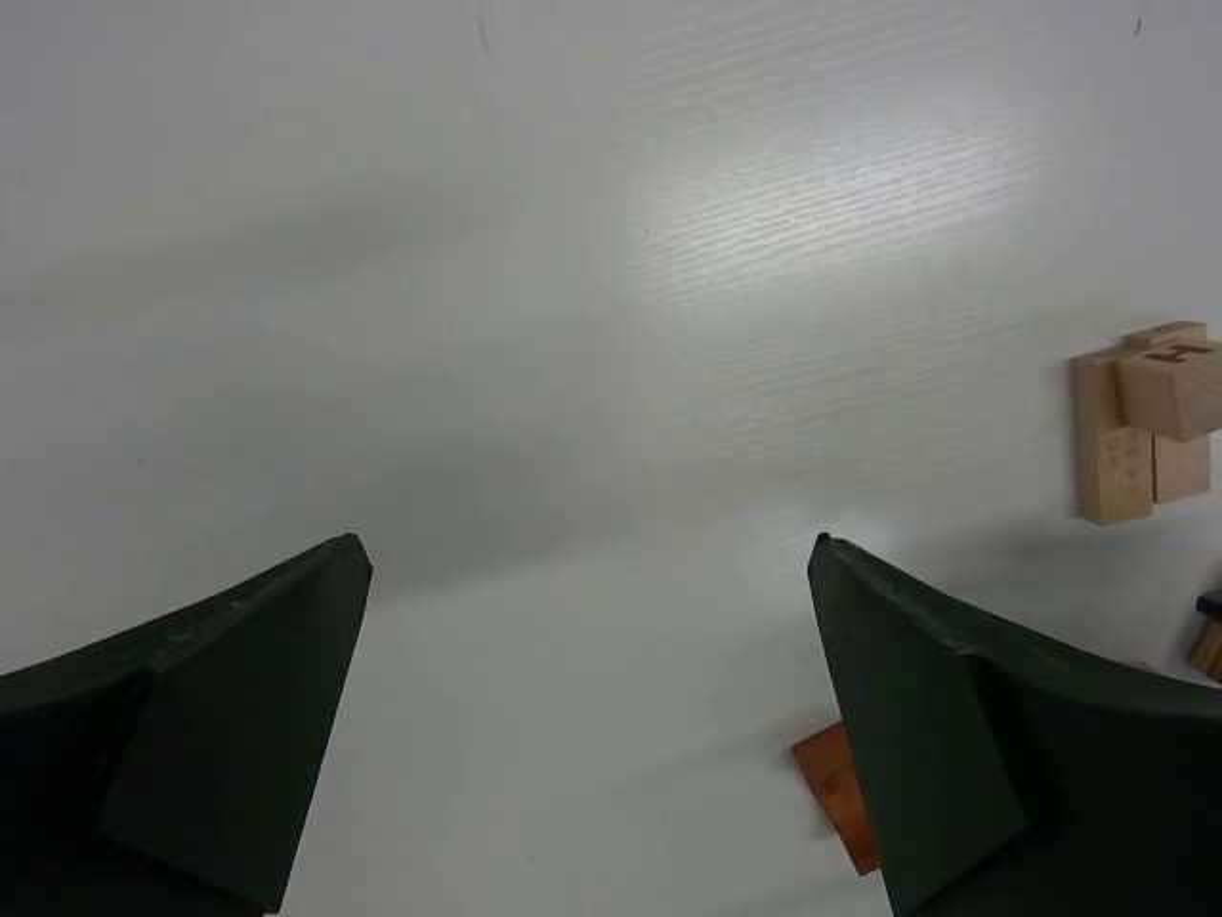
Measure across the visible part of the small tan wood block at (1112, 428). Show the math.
Real size: about 7.6 cm
Endpoints: (1109, 350), (1117, 522)
Size in the image = sqrt((1117 - 1109)^2 + (522 - 350)^2) = 172 px
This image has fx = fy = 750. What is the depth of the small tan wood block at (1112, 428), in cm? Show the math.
Distance from the camera = focal length * real size / size in the image = 750 * 7.6 / 172 = 33.1 cm
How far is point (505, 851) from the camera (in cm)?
36.2
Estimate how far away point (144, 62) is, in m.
0.262
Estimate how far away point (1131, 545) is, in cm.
34.3
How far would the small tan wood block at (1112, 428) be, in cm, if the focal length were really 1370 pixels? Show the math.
Distance from the camera = focal length * real size / size in the image = 1370 * 7.6 / 172 = 60.5 cm
